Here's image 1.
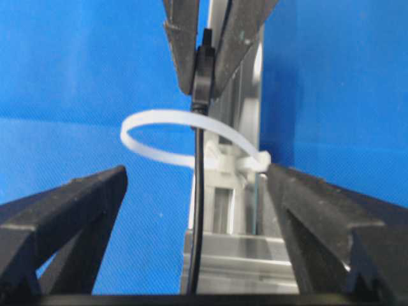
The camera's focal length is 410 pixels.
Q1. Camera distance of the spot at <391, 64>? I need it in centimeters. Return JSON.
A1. {"result_cm": 24.0}

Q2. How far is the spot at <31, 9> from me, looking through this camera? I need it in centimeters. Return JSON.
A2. {"result_cm": 25.6}

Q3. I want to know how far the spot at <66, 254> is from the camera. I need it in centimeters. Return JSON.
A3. {"result_cm": 11.6}

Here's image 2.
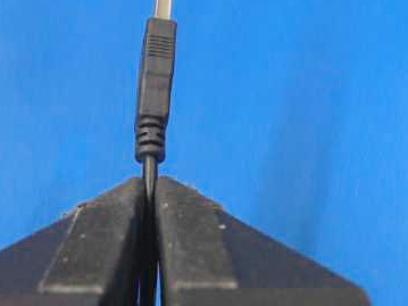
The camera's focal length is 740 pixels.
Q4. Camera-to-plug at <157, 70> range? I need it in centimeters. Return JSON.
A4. {"result_cm": 16.3}

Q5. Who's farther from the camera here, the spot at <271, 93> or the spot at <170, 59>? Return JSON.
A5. {"result": "spot at <271, 93>"}

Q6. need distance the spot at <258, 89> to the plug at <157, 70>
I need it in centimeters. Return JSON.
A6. {"result_cm": 10.8}

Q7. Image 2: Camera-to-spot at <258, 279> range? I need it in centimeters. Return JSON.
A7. {"result_cm": 8.8}

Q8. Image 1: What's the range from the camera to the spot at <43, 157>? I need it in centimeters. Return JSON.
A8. {"result_cm": 22.1}

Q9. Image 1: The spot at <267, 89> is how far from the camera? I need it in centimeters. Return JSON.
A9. {"result_cm": 23.5}

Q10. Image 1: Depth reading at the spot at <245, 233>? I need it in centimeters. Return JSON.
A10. {"result_cm": 17.8}

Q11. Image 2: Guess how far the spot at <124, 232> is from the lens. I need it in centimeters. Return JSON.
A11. {"result_cm": 11.1}

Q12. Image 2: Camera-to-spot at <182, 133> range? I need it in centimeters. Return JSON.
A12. {"result_cm": 25.5}

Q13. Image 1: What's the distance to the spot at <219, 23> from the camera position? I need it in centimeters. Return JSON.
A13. {"result_cm": 21.7}

